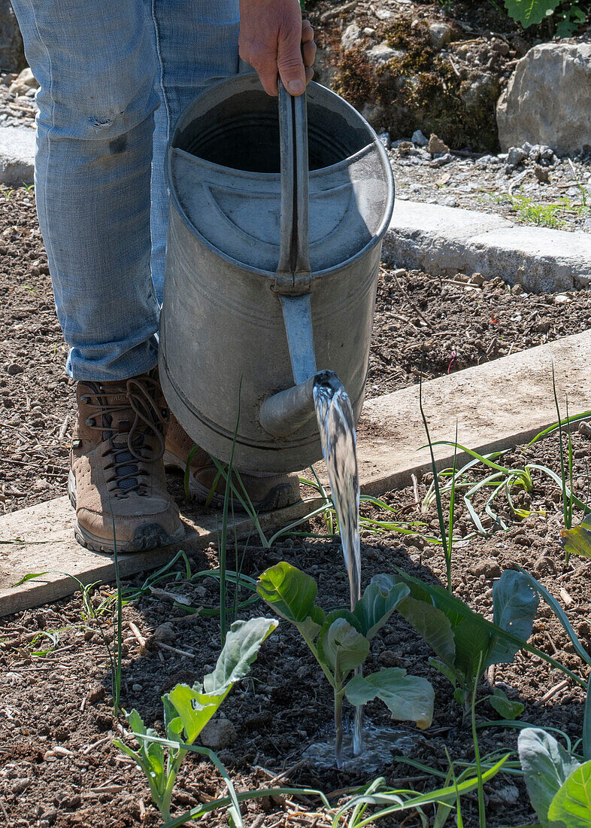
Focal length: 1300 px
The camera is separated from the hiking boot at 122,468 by 60.8 inches.
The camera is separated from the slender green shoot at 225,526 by 49.1 inches.
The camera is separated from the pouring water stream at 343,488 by 43.8 inches.
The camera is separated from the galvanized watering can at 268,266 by 49.4 inches.
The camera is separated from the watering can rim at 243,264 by 49.0 inches.
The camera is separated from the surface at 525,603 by 44.8 inches.
